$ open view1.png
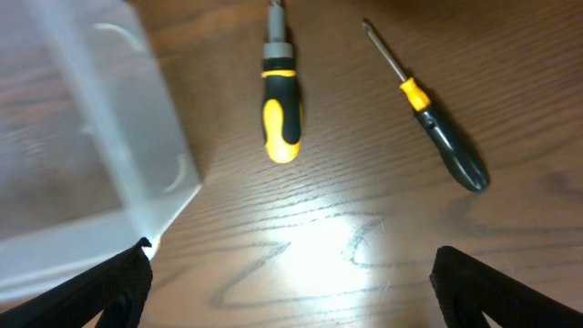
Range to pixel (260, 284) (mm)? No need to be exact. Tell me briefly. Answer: About 282 mm.
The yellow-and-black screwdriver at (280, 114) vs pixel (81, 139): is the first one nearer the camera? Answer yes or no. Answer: Yes
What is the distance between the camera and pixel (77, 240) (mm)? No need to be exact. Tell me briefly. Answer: Roughly 295 mm from the viewpoint.
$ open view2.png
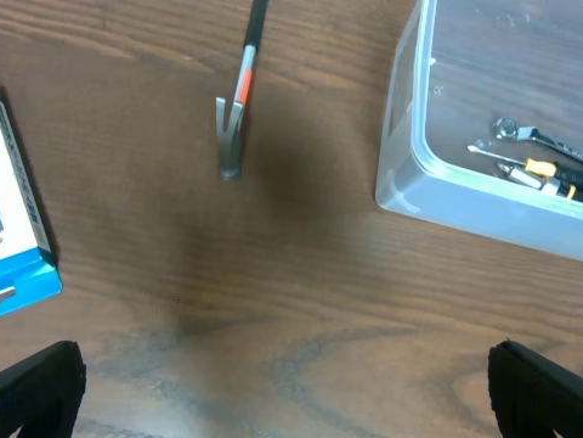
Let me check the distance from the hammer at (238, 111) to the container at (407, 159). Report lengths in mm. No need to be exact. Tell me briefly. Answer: Around 109 mm.
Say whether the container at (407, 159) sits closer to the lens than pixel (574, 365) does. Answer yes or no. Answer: Yes
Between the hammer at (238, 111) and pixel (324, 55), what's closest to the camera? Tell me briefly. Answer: Should be the hammer at (238, 111).
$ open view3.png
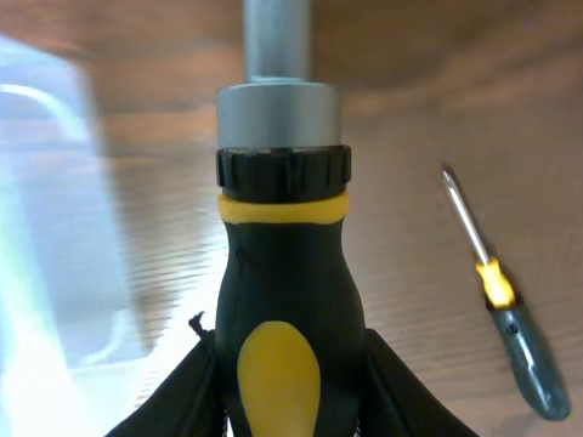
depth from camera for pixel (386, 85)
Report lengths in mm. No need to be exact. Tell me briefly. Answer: It's about 179 mm away.
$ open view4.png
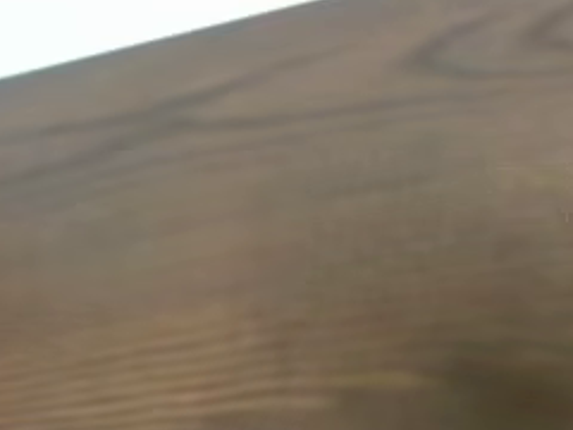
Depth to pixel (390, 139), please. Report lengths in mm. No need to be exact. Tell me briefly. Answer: 525 mm, roughly.
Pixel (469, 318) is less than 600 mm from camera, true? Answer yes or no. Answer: Yes
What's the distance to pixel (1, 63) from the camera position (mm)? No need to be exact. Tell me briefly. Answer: Approximately 719 mm.
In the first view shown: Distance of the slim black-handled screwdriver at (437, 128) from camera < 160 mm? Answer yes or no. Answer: No
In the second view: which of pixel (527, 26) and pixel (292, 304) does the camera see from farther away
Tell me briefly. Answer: That would be pixel (527, 26).
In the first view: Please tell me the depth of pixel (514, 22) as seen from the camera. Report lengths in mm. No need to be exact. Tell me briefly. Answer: It's roughly 198 mm from the lens.
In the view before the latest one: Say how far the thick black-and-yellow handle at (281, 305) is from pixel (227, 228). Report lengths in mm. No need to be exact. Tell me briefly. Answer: approx 19 mm
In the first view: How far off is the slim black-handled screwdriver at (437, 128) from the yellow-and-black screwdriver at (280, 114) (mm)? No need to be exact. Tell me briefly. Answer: roughly 111 mm
